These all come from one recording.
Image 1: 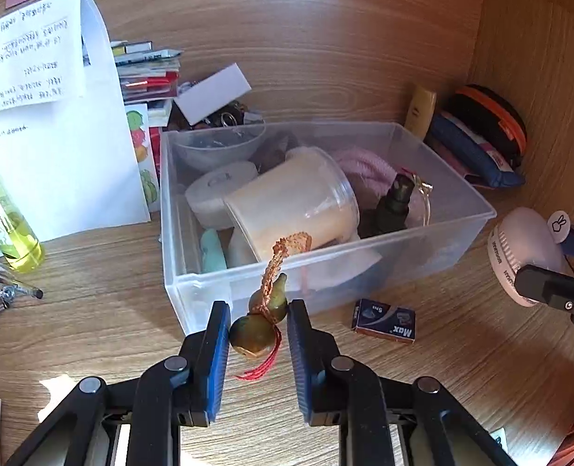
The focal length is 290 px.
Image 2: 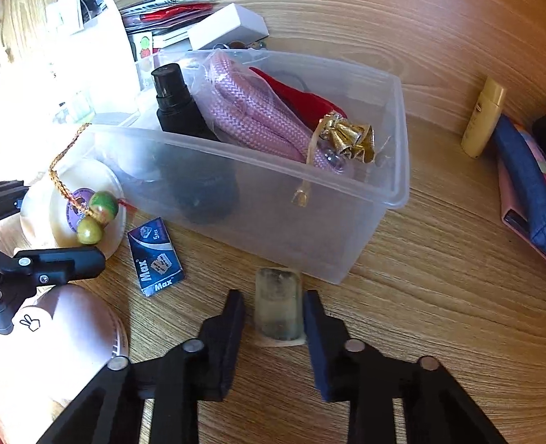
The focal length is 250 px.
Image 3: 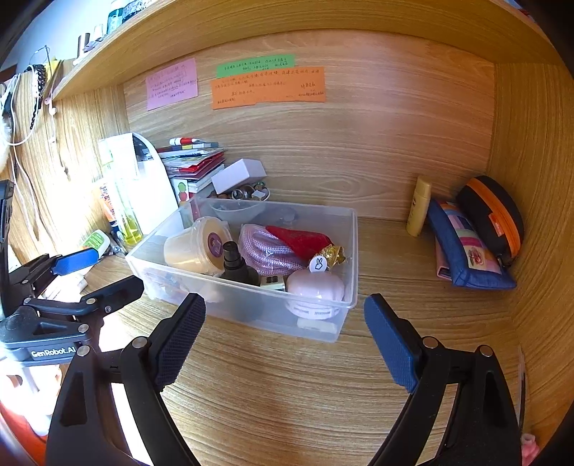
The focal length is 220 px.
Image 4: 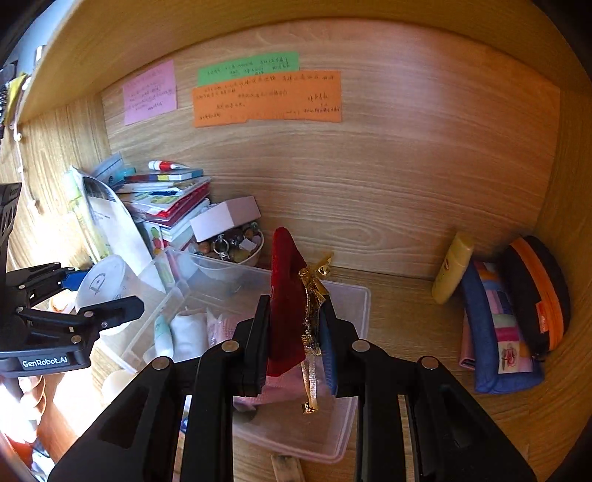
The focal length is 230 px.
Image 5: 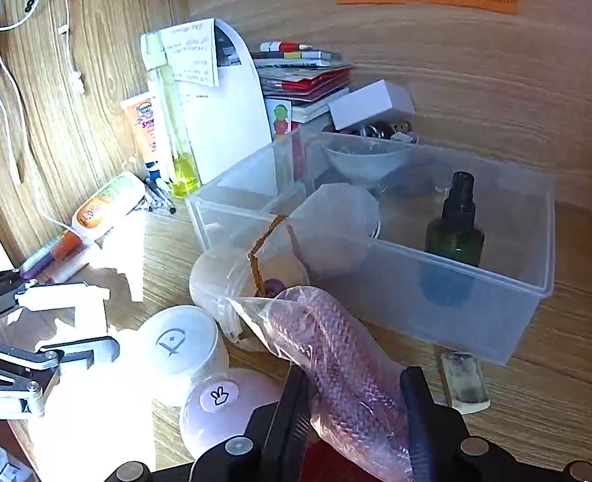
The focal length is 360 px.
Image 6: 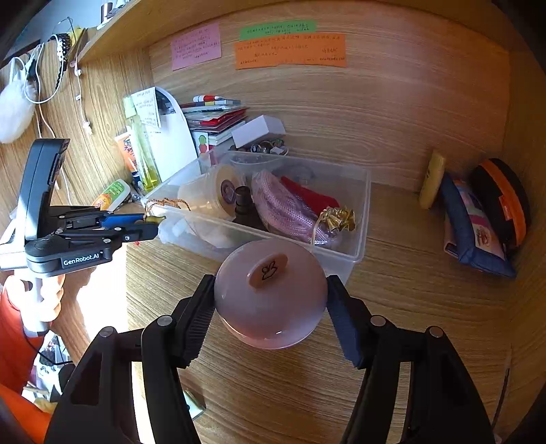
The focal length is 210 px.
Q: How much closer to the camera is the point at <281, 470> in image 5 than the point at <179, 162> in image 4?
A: 26.0 cm.
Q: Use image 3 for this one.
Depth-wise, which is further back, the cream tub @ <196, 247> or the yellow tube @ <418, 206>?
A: The yellow tube.
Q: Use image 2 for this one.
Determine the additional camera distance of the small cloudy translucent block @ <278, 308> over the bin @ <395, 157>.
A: 2.8 cm.
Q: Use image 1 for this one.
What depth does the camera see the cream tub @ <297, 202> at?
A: 16.1 cm.
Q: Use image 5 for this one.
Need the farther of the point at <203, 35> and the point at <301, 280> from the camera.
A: The point at <203, 35>.
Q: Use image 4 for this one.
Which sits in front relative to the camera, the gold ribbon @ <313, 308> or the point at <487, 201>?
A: The gold ribbon @ <313, 308>.
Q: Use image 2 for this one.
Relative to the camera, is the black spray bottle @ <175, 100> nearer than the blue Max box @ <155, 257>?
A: Yes.
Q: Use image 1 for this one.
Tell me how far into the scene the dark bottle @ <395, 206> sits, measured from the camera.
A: 17.3 cm.
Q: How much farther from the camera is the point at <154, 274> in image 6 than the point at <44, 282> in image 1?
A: 5.7 cm.
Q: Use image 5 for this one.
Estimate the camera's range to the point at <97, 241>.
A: 41.4 cm.
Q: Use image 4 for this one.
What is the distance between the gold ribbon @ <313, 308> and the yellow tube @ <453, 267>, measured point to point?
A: 23.0 cm.
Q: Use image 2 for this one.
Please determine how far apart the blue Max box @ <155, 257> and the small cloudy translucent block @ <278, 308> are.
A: 7.8 cm.
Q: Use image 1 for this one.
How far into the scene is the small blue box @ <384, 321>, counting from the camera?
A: 19.8 cm.
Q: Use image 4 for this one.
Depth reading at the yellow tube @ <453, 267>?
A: 23.5 cm.
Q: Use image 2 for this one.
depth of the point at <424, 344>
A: 10.8 cm.
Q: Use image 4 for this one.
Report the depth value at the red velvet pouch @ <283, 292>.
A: 10.9 cm.
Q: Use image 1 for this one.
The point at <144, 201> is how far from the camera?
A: 23.8 cm.
